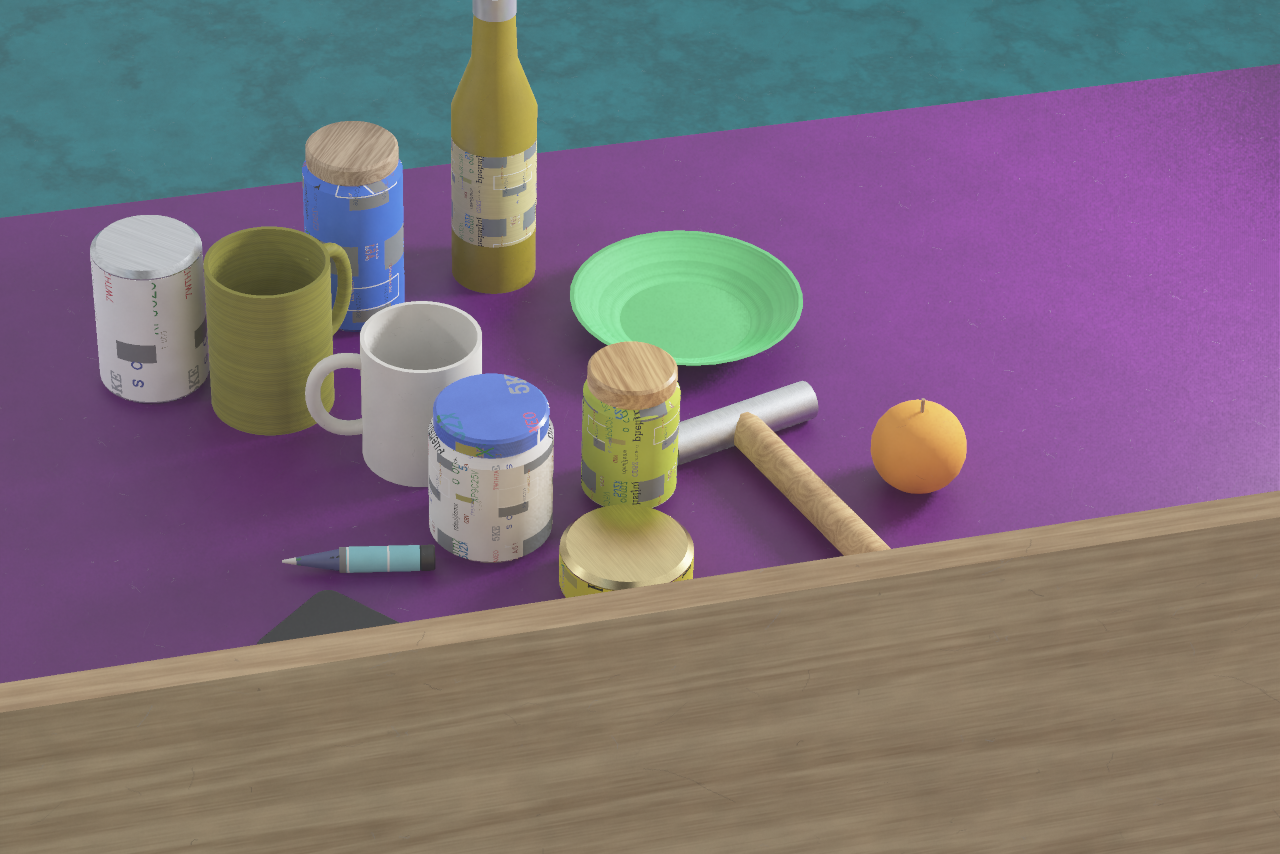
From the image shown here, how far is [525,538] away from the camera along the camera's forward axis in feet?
7.076

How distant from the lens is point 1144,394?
2332 mm

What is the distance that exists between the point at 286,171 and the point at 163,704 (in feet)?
8.869

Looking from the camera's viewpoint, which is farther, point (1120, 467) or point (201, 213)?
point (201, 213)

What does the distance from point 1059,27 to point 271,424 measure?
2.498m

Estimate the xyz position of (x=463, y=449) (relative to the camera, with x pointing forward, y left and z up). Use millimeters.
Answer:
(2112, 110, -14)

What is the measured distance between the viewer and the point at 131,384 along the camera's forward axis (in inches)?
89.62

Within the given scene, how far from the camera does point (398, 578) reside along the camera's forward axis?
2152 millimetres

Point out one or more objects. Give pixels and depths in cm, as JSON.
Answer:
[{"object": "jar", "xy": [490, 468], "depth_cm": 211.4}, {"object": "plate", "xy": [687, 296], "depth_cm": 240.2}]

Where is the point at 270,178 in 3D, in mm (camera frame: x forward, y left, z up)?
(4212, 460, 310)

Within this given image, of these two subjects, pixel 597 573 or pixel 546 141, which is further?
pixel 546 141

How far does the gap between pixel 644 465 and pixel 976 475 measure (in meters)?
0.233

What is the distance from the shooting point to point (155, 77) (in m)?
4.392

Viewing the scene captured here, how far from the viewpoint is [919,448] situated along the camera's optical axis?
2198 millimetres

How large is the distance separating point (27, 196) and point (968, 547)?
8.815 ft

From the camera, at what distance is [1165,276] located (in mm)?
2446

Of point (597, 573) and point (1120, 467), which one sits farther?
point (1120, 467)

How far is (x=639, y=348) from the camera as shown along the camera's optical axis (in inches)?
86.09
